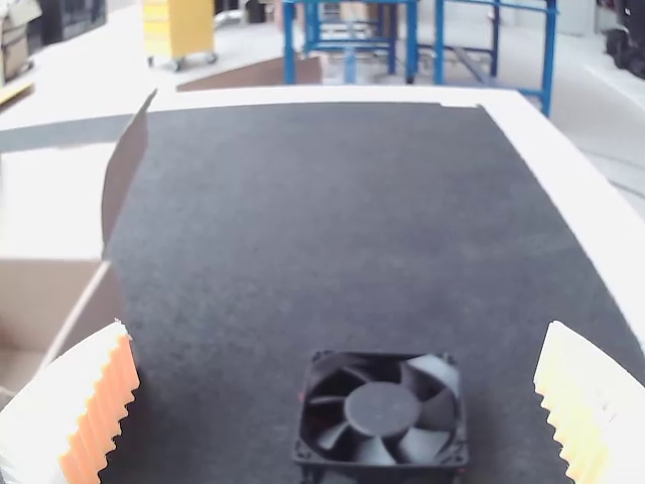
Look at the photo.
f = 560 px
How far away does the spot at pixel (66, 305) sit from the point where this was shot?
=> 361 mm
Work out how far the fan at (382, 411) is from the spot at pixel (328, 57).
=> 5155 mm
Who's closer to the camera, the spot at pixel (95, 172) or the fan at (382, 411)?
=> The fan at (382, 411)
